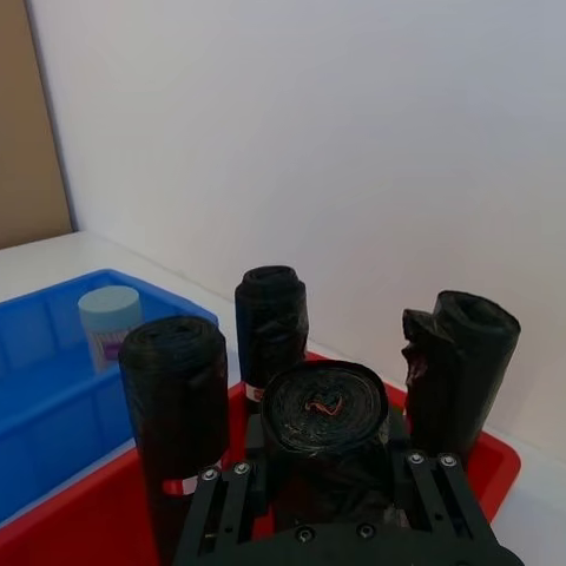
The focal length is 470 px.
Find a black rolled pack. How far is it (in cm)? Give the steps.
Position in the image: (324, 436)
Edges: (267, 448), (386, 438)
Size in pixels = √((386 - 267)² + (448 - 438)²) = 119 px
Real size ≈ 3.6 cm
Depth = focal length · real size / size in pixels = 470 · 3.6 / 119 = 14.2 cm
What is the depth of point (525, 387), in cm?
36.2
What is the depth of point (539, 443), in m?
0.369
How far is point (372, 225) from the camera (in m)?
0.412
